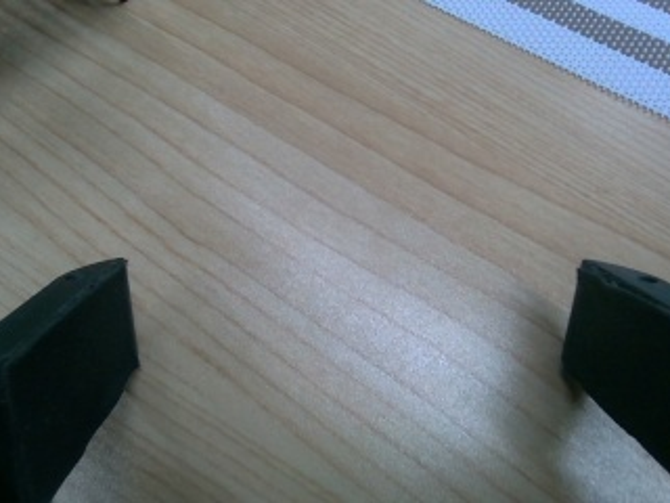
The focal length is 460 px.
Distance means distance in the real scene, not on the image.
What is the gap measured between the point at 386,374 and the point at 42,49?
128mm

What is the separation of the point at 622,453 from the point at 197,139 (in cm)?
12.0

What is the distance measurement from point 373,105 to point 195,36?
0.055 m

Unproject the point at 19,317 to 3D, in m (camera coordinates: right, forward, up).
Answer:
(-0.044, 0.061, -0.009)

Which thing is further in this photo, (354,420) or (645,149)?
(645,149)

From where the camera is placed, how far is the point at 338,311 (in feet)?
0.334

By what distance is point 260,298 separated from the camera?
0.333ft

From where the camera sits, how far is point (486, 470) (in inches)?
3.79

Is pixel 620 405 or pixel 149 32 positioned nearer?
pixel 620 405

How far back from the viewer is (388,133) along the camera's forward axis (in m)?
0.119

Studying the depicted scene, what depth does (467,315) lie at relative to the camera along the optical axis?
103mm

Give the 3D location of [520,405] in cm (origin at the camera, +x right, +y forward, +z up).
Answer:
(4.0, 10.1, -3.3)

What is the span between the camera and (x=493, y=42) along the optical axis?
0.133 metres

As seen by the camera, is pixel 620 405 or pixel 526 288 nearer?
pixel 620 405

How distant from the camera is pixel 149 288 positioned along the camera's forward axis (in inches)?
3.98

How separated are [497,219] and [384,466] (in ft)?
0.208

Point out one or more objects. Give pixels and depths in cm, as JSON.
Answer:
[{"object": "placemat", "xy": [637, 53], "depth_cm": 13.4}]

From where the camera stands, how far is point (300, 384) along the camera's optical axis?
0.096m
